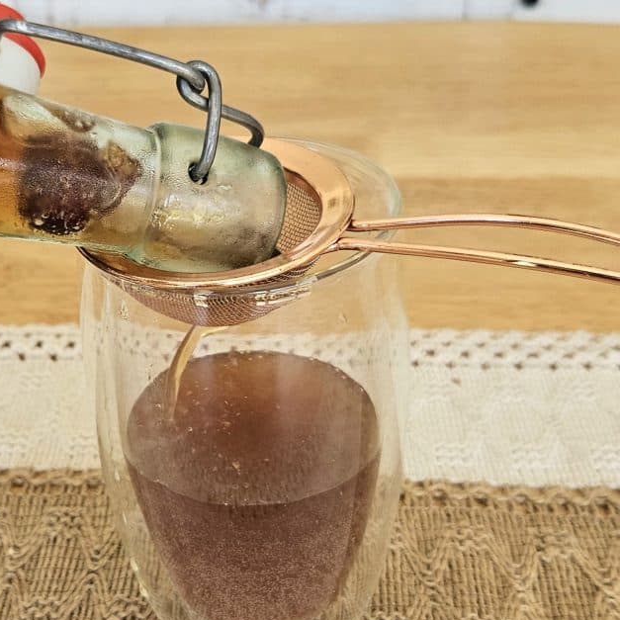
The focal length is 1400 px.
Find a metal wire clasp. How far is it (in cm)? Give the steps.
Pixel: (182, 71)
Edges: (0, 20), (263, 132)
Span in the image = √((263 − 0)² + (132 − 20)²) = 286 px
Physical span ≈ 6.2 cm
Depth = focal length × physical span / span in the image = 1400 × 6.2 / 286 = 30.3 cm
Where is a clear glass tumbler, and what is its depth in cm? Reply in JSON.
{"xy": [259, 449], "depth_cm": 34.6}
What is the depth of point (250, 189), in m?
0.312
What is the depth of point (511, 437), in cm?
44.8
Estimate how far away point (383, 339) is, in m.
0.361
